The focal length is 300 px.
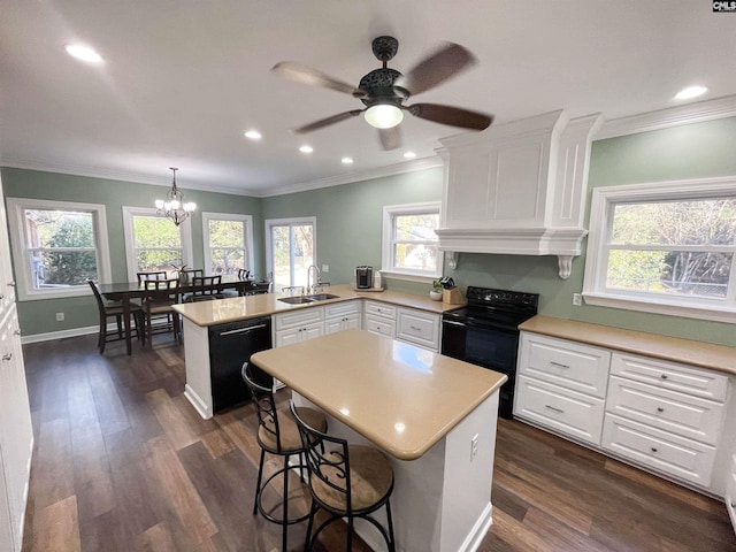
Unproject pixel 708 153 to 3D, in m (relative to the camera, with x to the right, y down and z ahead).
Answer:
(2.42, -0.87, 2.17)

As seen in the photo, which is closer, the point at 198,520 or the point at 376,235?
the point at 198,520

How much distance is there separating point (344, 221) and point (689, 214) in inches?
150

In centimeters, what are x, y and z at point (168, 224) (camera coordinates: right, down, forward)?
(-354, -91, 540)

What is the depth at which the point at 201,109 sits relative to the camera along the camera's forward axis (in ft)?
7.75

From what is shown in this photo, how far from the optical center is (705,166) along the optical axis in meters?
2.18

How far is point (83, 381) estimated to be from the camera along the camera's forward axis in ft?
10.6

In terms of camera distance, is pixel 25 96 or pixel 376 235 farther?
pixel 376 235

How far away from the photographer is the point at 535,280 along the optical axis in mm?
2975

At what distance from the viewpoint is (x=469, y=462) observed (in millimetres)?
1408

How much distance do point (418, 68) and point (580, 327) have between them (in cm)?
243

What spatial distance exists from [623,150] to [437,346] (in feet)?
7.58

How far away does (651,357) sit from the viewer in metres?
2.00

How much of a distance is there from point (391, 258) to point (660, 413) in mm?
3054

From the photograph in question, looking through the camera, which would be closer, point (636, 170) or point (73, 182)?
point (636, 170)

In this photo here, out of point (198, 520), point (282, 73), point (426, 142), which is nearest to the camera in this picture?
point (282, 73)

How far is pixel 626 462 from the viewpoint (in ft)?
7.13

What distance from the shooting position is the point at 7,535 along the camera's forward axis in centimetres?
129

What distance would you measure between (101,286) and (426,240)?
4514 millimetres

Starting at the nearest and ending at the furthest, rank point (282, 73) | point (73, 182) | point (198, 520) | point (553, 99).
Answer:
point (282, 73), point (198, 520), point (553, 99), point (73, 182)

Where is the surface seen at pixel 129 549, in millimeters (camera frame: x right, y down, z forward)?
(-1195, 1367, 1525)

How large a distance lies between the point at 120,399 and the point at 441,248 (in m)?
3.46

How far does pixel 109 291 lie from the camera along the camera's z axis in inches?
152
